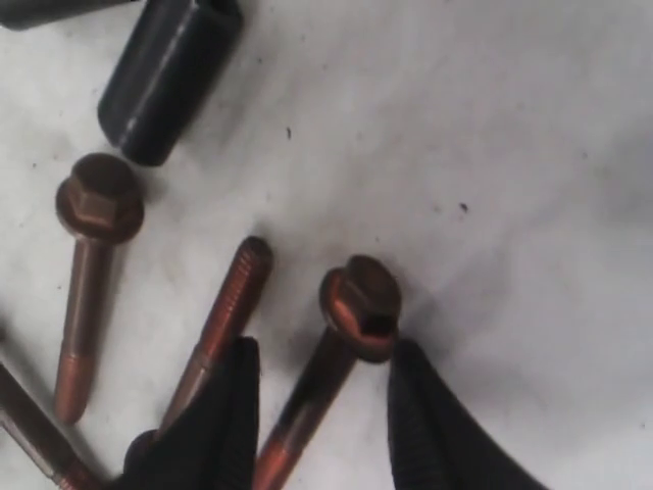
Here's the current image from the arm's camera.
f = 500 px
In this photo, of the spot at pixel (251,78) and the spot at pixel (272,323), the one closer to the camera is the spot at pixel (251,78).
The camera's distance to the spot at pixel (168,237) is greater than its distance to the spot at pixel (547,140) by 2.7 centimetres.
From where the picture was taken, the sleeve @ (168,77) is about 9.8 centimetres away.
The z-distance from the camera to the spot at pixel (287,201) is 11.3 centimetres.
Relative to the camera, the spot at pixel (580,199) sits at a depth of 10.0 centimetres.
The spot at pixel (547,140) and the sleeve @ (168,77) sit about 7.3 centimetres from each other.
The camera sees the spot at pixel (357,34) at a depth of 9.5 centimetres.
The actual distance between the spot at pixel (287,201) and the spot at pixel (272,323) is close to 3.4 centimetres.
